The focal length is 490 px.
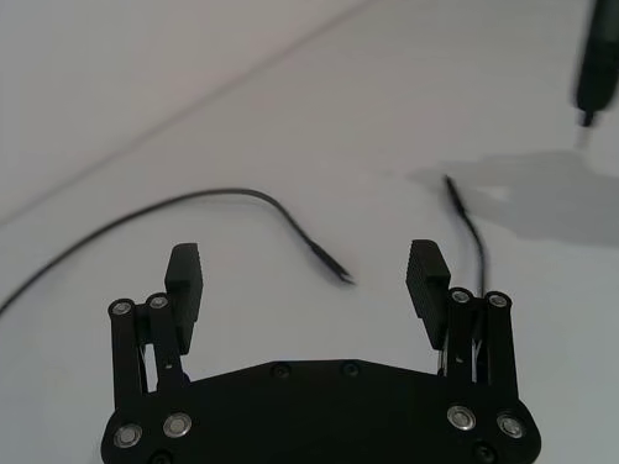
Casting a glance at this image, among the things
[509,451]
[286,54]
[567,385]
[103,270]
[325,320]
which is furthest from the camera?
[286,54]

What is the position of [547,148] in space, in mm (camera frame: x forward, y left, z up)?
(435, -211, 74)

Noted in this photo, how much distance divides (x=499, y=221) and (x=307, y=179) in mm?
174

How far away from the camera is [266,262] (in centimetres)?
38.4

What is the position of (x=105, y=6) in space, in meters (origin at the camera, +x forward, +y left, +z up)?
(0.441, 0.193, 0.213)

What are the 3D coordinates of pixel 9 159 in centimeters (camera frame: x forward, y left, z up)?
(42.5, 27.3, 6.5)

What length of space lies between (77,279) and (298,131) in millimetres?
270

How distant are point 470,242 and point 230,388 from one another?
295mm

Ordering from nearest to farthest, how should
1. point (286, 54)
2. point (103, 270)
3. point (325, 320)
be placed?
1. point (325, 320)
2. point (103, 270)
3. point (286, 54)

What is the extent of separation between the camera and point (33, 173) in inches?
17.59

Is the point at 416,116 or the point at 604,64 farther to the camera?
the point at 416,116

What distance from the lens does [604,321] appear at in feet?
0.982

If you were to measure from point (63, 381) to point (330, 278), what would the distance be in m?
0.196

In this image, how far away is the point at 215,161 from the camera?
1.628 feet

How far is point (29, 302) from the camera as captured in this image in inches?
14.88

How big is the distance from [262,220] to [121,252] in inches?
4.87

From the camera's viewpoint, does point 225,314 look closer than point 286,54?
Yes

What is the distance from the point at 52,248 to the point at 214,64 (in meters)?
0.281

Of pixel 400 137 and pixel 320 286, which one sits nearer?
pixel 320 286

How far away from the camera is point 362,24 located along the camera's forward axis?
75.9 centimetres

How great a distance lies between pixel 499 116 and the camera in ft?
1.621

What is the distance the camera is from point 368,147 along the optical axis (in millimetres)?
490

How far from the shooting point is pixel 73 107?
17.84 inches
